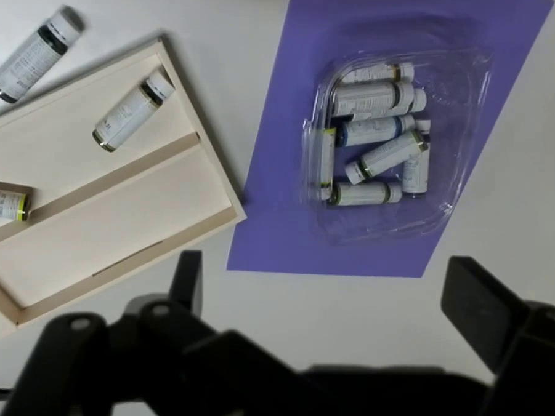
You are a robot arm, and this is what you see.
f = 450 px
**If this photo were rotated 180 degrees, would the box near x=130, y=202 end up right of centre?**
yes

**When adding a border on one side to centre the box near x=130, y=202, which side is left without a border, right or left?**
right

